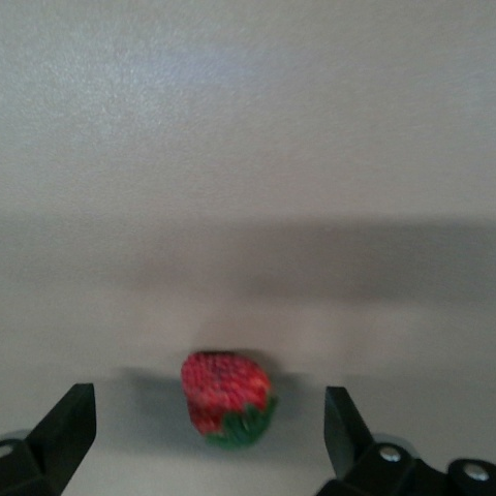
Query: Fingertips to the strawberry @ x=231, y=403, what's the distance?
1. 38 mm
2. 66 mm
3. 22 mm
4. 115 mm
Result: 3. 22 mm
